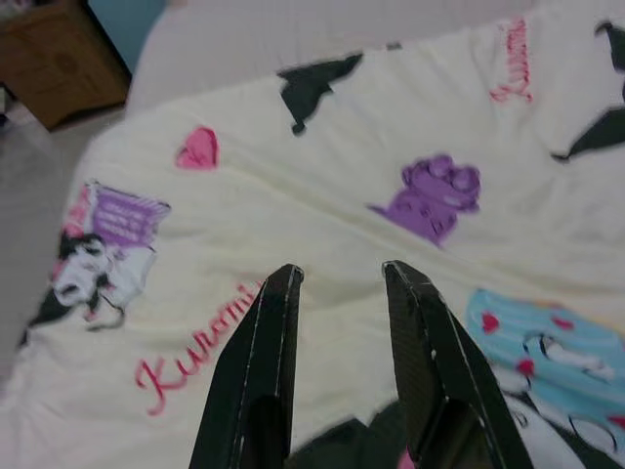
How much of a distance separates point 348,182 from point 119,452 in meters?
0.326

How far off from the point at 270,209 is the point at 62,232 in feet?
0.852

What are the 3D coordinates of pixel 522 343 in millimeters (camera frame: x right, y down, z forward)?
(150, 80, 289)

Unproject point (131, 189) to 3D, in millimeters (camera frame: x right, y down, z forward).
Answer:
(-224, -53, 482)

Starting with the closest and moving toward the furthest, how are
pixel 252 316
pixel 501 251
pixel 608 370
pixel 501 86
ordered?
pixel 252 316, pixel 608 370, pixel 501 251, pixel 501 86

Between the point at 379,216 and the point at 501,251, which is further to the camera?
the point at 379,216

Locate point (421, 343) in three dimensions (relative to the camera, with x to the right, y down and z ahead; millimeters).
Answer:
(21, 22, 79)

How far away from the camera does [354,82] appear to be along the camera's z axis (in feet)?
1.724

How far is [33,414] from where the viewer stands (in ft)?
1.070

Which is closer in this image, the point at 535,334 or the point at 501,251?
the point at 535,334

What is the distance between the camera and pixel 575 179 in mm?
387

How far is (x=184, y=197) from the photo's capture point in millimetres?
462

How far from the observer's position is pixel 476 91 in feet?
1.615

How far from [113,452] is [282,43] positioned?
2.332ft

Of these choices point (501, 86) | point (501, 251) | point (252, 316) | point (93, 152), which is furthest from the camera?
point (93, 152)

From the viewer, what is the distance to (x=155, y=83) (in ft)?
2.437

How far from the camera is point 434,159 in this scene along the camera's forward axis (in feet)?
1.443

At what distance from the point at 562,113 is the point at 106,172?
54.8 cm

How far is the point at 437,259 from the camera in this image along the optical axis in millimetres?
363

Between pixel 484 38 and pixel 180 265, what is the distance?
49.3 cm

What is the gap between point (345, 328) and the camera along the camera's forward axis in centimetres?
33.7

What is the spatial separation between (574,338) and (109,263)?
424 mm

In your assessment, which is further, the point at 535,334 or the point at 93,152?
the point at 93,152
